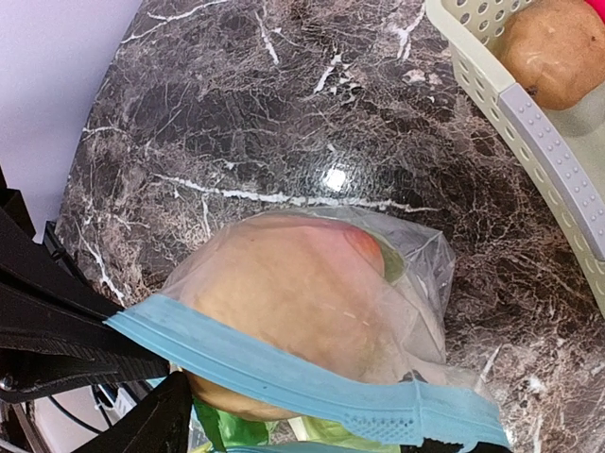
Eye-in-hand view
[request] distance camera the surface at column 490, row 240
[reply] The surface at column 490, row 240 has a depth from the camera of 17.4 centimeters.
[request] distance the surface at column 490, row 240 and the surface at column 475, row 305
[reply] Between the surface at column 490, row 240 and the surface at column 475, row 305, the distance is 4.1 centimeters.
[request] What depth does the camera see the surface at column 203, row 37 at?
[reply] The distance between the lens and the surface at column 203, row 37 is 32.1 centimeters.
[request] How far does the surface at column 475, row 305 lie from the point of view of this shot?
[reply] As far as I can tell, the surface at column 475, row 305 is 17.5 centimeters from the camera.
